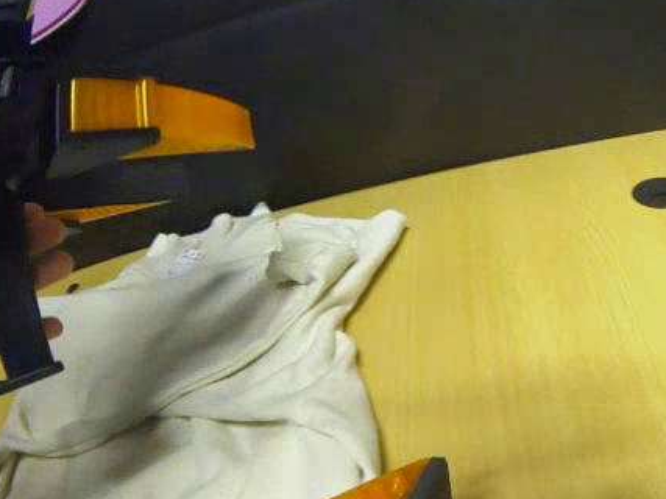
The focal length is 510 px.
| depth to the spot at pixel (660, 211) | 35.0 centimeters |
| the spot at pixel (303, 205)/the garment at (198, 390) closer to camera | the garment at (198, 390) |
| estimated depth of the table at (649, 351) | 24.5 centimeters |
| camera-to-spot at pixel (152, 353) distance | 41.8 centimeters |
